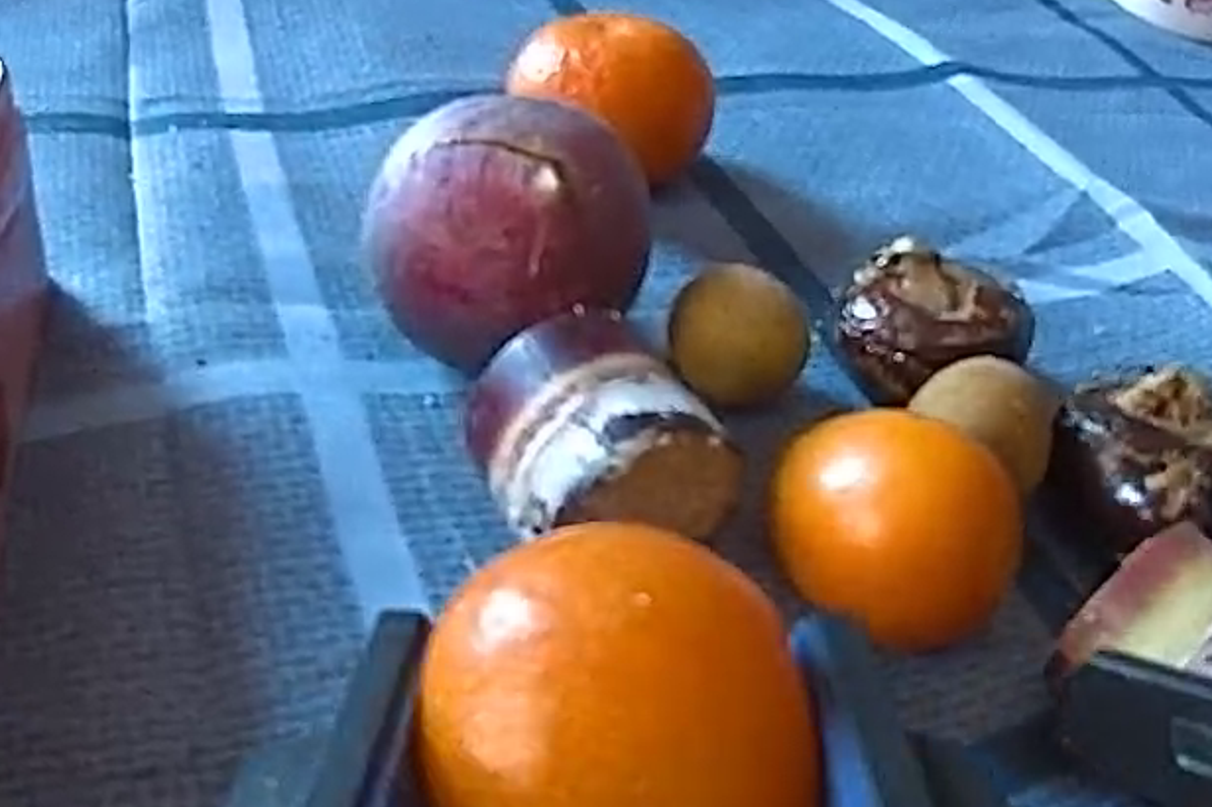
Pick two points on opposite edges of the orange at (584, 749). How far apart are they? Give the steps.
Physical size ≈ 3.3 cm
Endpoints: (430, 798), (801, 681)
Apparent size = sqrt((801 - 430)^2 + (798 - 681)^2) = 389 px
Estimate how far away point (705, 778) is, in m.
0.09
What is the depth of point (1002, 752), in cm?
16.4
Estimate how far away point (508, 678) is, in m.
0.10
